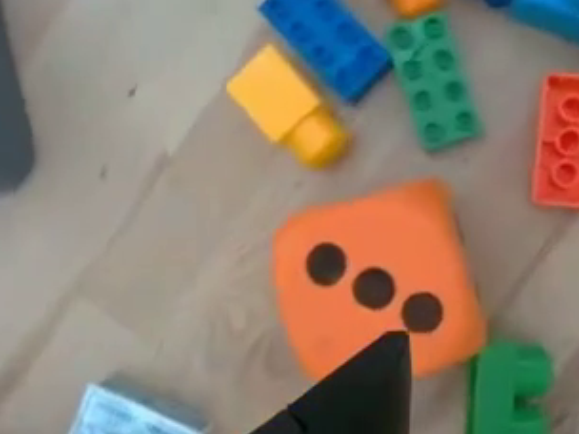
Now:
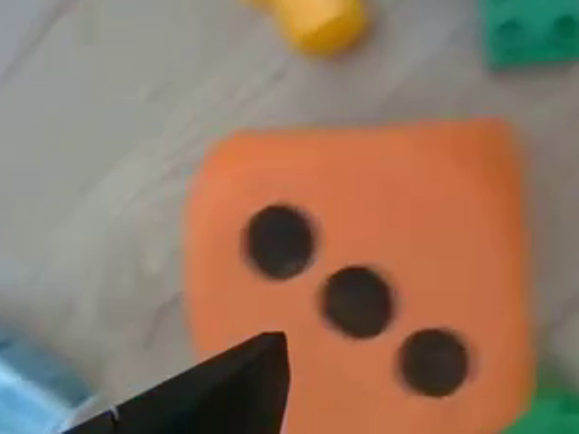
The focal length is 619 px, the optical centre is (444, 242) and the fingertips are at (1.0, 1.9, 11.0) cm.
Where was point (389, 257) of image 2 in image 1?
[385, 260]
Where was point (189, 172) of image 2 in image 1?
[251, 258]
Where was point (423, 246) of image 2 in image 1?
[402, 249]
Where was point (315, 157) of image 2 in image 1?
[337, 215]
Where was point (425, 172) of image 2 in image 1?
[395, 209]
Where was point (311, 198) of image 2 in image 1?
[338, 237]
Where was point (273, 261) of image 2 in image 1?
[323, 276]
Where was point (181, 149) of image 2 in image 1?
[245, 243]
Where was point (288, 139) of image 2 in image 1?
[320, 208]
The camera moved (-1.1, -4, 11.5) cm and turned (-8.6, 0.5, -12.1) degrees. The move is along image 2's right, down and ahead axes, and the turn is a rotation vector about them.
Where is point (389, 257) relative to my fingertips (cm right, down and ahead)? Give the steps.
Same point in image 1: (385, 260)
Lens distortion: small
With the camera's turn undone = (385, 260) rotated by (8.6, -0.5, 12.1) degrees = (386, 154)
Shift in y = 154 - 257 = -103 px
Pixels from centre = 154 - 242 = -88 px
Depth = (focal length * move down - pixels from centre * move ahead) / shift = (619 * (-4) - (-88) * 11.5) / (-103) = (-2476 - (-1012)) / (-103) = -1464 / (-103) = 14.2 cm
Right of the camera = (x - centre x) * depth / focal length = (389 - 444) * 14.2 / 619 = -1.3 cm
Down from the camera = (y - centre y) * depth / focal length = (257 - 242) * 14.2 / 619 = 0.3 cm
Offset = (right, down, depth) - fingertips = (-1.3, 0.3, 14.2) - (1.0, 1.9, 11.0) = (-2.3, -1.6, 3.2) cm
Would the fingertips close on that exact spot? no
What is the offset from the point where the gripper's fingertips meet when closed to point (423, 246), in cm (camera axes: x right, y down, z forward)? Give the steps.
Same point in image 1: (402, 249)
Lens distortion: small
With the camera's turn undone = (402, 249) rotated by (8.6, -0.5, 12.1) degrees = (405, 147)
Shift in y = 147 - 246 = -99 px
Pixels from centre = 147 - 242 = -95 px
Depth = (focal length * move down - pixels from centre * move ahead) / shift = (619 * (-4) - (-95) * 11.5) / (-99) = (-2476 - (-1092.5)) / (-99) = -1383.5 / (-99) = 14.0 cm
Right of the camera = (x - centre x) * depth / focal length = (423 - 444) * 14.0 / 619 = -0.5 cm
Down from the camera = (y - centre y) * depth / focal length = (246 - 242) * 14.0 / 619 = 0.1 cm
Offset = (right, down, depth) - fingertips = (-0.5, 0.1, 14.0) - (1.0, 1.9, 11.0) = (-1.5, -1.8, 3.0) cm
Would the fingertips close on that exact spot? no
